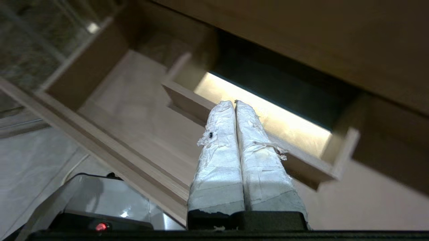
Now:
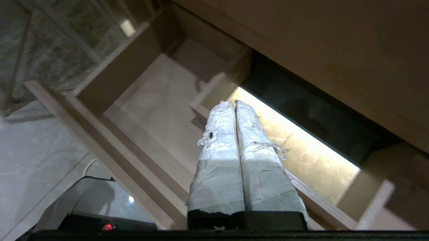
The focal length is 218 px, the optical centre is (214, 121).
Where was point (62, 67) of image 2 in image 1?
[32, 80]
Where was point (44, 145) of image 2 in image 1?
[17, 161]
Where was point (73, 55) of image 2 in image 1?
[43, 68]
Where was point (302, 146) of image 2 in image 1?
[277, 120]
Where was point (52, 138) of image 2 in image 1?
[26, 153]
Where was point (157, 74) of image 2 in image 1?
[127, 69]
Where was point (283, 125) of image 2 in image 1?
[256, 102]
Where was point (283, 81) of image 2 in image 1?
[251, 63]
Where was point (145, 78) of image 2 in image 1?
[116, 74]
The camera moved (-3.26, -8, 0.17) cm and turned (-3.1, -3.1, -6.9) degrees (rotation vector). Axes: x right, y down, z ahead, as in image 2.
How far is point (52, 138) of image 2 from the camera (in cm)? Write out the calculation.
Match in image 1: (26, 153)
Lens distortion: small
Without the rotation = (26, 153) rotated by (3.1, 3.1, 6.9) degrees = (45, 119)
Parallax in y = 119 - 138 = -19 px
Pixels from centre = 119 - 121 = -2 px
Depth = (focal length * move down - pixels from centre * move ahead) / parallax = (218 * (-8) - (-2) * 0.17) / (-19) = (-1744 - (-0.34)) / (-19) = -1743.66 / (-19) = 91.8 cm
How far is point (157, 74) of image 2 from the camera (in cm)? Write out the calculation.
Match in image 1: (127, 69)
Lens distortion: small
Without the rotation = (127, 69) rotated by (3.1, 3.1, 6.9) degrees = (147, 48)
Parallax in y = 48 - 74 = -26 px
Pixels from centre = 48 - 121 = -73 px
Depth = (focal length * move down - pixels from centre * move ahead) / parallax = (218 * (-8) - (-73) * 0.17) / (-26) = (-1744 - (-12.41)) / (-26) = -1731.59 / (-26) = 66.6 cm
